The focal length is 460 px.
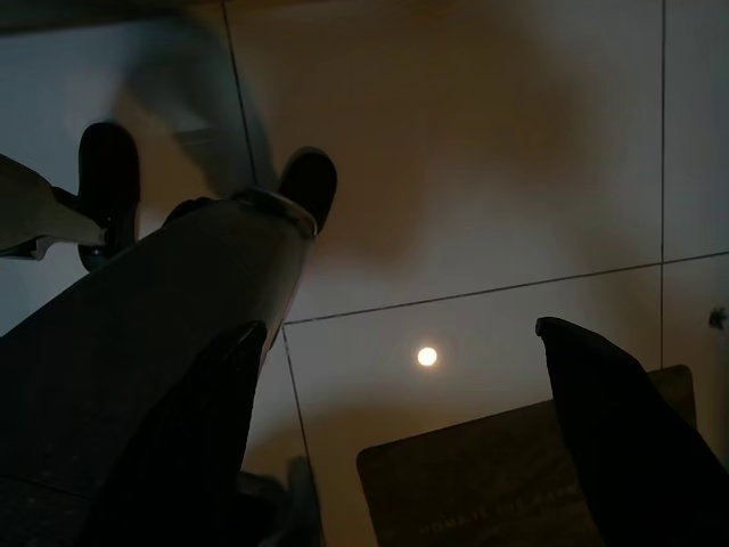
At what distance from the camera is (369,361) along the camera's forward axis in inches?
26.20

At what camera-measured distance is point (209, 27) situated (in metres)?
0.54

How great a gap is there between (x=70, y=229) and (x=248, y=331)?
1.509 feet

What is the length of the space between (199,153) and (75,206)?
0.15m

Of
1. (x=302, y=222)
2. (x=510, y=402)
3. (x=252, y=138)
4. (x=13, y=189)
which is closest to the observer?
(x=302, y=222)

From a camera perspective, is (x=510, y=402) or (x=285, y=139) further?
(x=510, y=402)

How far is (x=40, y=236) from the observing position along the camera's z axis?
41.2cm

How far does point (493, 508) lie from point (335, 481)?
0.871 feet

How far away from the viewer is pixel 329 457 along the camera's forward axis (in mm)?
689

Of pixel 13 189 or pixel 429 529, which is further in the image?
pixel 429 529

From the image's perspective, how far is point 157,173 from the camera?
1.877ft

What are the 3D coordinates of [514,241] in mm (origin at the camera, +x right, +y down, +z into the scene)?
(209, -33, 653)

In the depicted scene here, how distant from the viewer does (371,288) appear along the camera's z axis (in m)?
0.64

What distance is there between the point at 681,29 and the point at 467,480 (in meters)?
0.71

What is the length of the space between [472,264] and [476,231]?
1.86 inches

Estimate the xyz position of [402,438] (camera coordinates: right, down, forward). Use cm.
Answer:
(5.4, 26.3, 69.4)

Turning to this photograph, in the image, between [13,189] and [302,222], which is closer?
[302,222]

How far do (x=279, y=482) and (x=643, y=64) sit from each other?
78.5 cm

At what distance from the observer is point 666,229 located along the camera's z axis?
677mm

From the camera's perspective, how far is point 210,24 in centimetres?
54.3

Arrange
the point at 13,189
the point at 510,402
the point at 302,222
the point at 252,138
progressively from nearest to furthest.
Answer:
the point at 302,222 < the point at 13,189 < the point at 252,138 < the point at 510,402

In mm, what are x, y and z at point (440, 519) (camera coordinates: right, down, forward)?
(117, 408, 732)

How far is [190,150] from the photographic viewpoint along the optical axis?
57.1 centimetres
